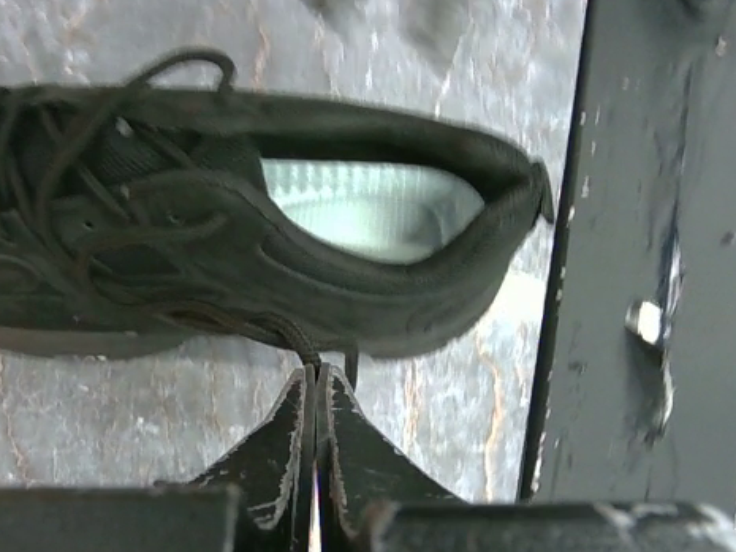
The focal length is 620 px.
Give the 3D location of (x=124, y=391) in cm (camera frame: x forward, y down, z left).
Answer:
(26.3, 5.1, 10.7)

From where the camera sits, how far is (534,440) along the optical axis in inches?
12.18

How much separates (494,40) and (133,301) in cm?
23.6

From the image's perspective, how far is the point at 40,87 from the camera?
19.1 centimetres

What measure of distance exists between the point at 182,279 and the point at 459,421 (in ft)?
0.527

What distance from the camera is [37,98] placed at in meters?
0.187

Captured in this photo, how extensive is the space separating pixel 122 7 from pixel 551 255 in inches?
9.65

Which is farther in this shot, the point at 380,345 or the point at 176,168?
the point at 380,345

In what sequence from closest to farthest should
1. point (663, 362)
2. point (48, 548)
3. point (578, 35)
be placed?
point (48, 548) → point (663, 362) → point (578, 35)

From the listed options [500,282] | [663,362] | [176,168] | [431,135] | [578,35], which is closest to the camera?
[176,168]

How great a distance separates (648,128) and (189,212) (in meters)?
0.274

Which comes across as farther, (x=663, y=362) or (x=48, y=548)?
(x=663, y=362)

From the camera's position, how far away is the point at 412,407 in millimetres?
296

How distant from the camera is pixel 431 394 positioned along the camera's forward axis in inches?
11.77

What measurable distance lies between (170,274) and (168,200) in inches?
1.21

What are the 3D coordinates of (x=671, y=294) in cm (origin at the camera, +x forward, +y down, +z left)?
(33.7, 1.0, -16.0)

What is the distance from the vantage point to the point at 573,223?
333mm

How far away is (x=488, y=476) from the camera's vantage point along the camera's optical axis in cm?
30.0

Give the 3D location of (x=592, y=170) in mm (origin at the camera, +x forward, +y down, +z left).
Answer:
(340, -56, -119)

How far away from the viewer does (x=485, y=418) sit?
0.999ft

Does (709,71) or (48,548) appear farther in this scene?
(709,71)

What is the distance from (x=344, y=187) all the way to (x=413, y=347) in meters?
0.072

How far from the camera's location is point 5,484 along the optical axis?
24.5cm
